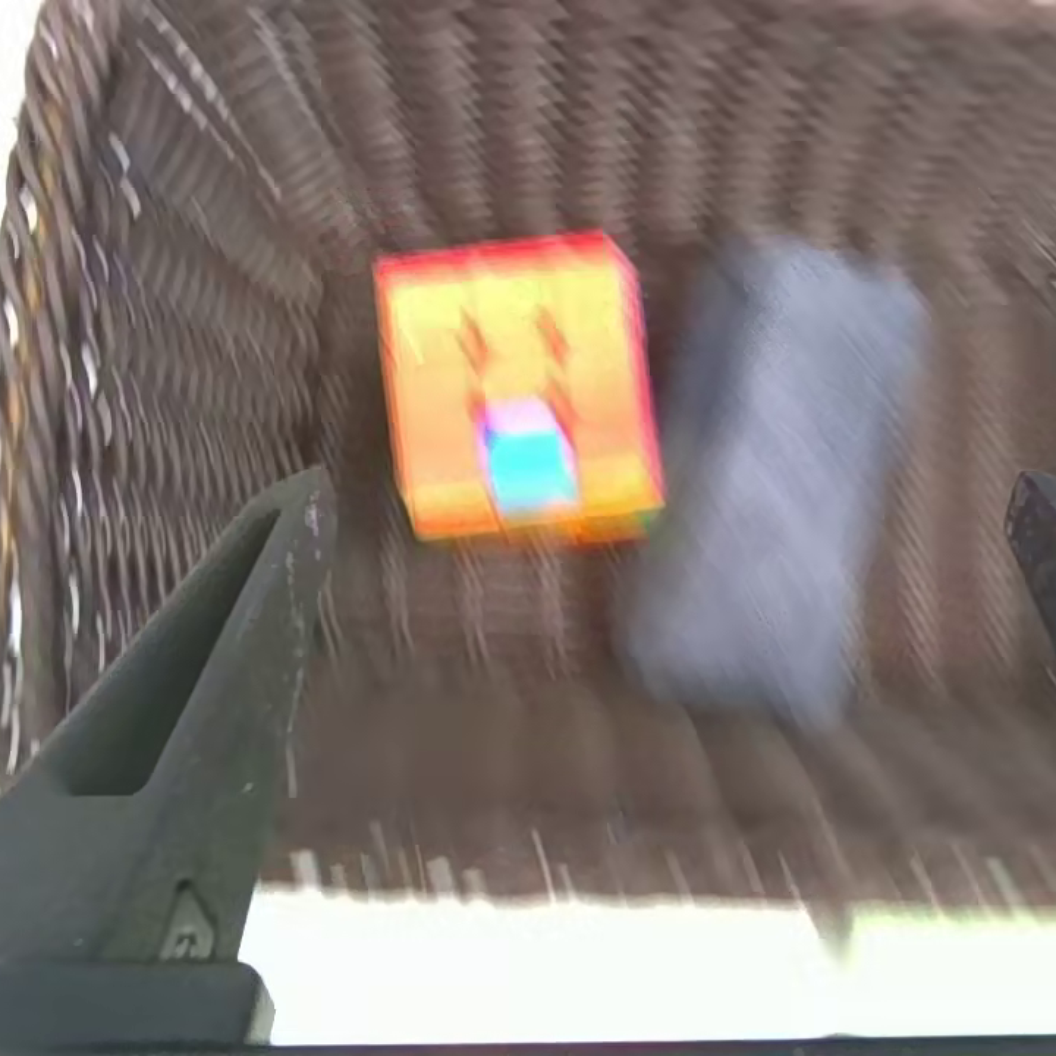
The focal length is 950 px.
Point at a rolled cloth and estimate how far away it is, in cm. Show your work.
Pixel: (781, 468)
Endpoints: (722, 703), (829, 251)
Apparent span = sqrt((829 - 722)^2 + (703 - 251)^2) = 464 px
Real span: about 12.1 cm
Distance = focal length * real span / apparent span = 950 * 12.1 / 464 = 24.8 cm
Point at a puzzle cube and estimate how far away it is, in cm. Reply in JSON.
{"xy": [515, 390], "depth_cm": 23.3}
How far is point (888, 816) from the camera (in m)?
0.195
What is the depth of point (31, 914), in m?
0.063
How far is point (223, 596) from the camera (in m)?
0.096
